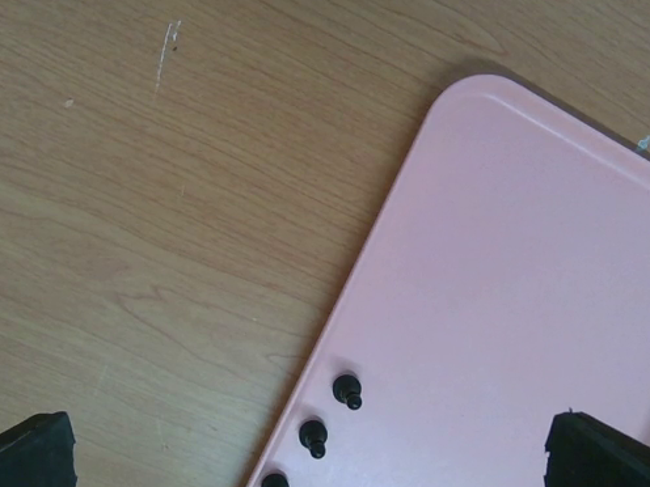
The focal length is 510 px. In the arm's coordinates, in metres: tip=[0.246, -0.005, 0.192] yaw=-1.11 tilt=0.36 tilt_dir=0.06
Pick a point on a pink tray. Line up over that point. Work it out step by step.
Pink tray: pixel (540, 276)
Going straight down, the gripper lands at: (262, 289)
Error right in the image ~ 0.157 m
Error up in the image ~ 0.004 m
Image right, in the arm's axes = (cos(yaw), sin(yaw)) = (cos(-1.11), sin(-1.11)) = (0.445, -0.896)
Image up, in the arm's axes = (-sin(yaw), cos(yaw)) = (0.896, 0.445)
Move = error right * image right + error up * image up = 0.157 * (0.445, -0.896) + 0.004 * (0.896, 0.445) = (0.073, -0.139) m
New position = tip + move = (0.246, -0.005) + (0.073, -0.139) = (0.319, -0.144) m
Length of the move = sqrt(0.073**2 + (-0.139)**2) = 0.157 m
Already lined up (within 0.02 m)? 0.157 >= 0.02, so no
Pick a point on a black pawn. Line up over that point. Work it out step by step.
Black pawn: pixel (313, 431)
Going straight down, the gripper lands at: (262, 289)
Error right in the image ~ 0.025 m
Error up in the image ~ -0.077 m
Image right, in the arm's axes = (cos(yaw), sin(yaw)) = (cos(-1.11), sin(-1.11)) = (0.445, -0.896)
Image up, in the arm's axes = (-sin(yaw), cos(yaw)) = (0.896, 0.445)
Move = error right * image right + error up * image up = 0.025 * (0.445, -0.896) + (-0.077) * (0.896, 0.445) = (-0.058, -0.057) m
New position = tip + move = (0.246, -0.005) + (-0.058, -0.057) = (0.188, -0.062) m
Length of the move = sqrt((-0.058)**2 + (-0.057)**2) = 0.081 m
Already lined up (within 0.02 m)? 0.081 >= 0.02, so no
